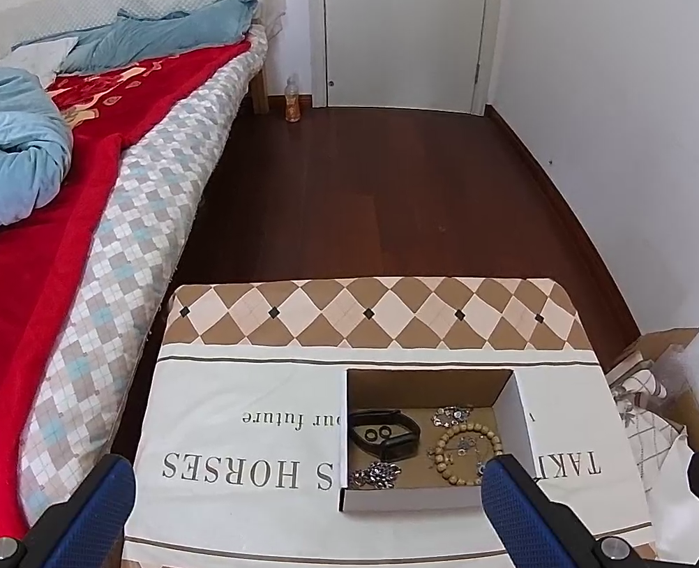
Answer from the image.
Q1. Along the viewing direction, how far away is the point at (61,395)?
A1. It's 16.0 inches away.

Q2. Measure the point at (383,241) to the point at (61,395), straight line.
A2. Roughly 42.9 inches.

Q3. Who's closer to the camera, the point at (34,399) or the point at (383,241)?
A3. It looks like the point at (34,399) is nearer.

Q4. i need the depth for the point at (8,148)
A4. 22.2 inches, roughly.

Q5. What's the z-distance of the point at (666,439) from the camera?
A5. It's about 26.8 inches away.

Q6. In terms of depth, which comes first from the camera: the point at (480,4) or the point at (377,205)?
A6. The point at (377,205) is closer to the camera.

